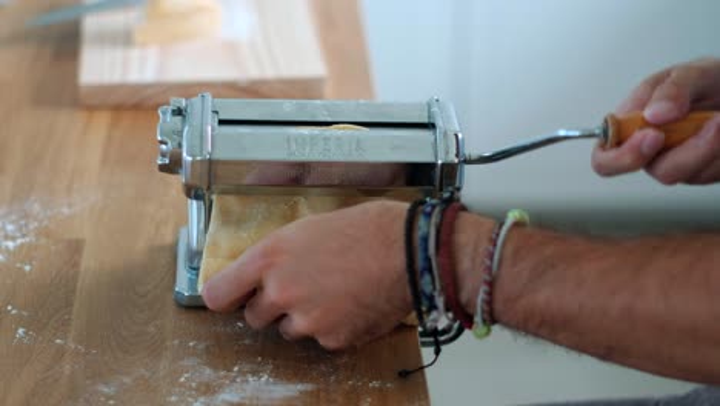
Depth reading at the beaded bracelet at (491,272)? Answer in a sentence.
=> The depth is 95.9 centimetres.
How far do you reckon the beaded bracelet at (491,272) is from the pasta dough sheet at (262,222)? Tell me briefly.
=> roughly 16.1 centimetres
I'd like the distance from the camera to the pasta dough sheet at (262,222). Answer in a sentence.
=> It's 103.7 centimetres away.
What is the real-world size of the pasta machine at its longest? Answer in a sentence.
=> I make the pasta machine about 18.4 centimetres.
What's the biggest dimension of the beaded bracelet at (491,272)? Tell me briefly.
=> around 7.7 centimetres
